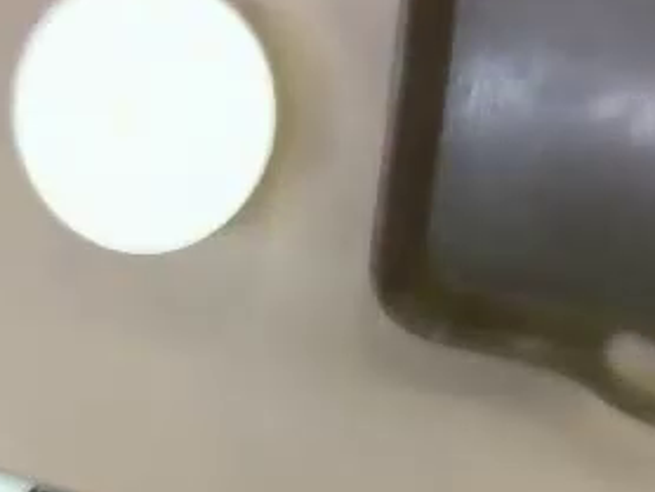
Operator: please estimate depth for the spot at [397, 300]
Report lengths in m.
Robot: 0.348 meters
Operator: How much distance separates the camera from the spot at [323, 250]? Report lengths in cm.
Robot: 37.9 centimeters
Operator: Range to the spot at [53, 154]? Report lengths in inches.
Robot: 13.6 inches
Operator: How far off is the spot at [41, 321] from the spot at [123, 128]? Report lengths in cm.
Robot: 13.2 centimeters
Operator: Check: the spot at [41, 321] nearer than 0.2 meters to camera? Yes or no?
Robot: No
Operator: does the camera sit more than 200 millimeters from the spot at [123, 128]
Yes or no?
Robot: Yes
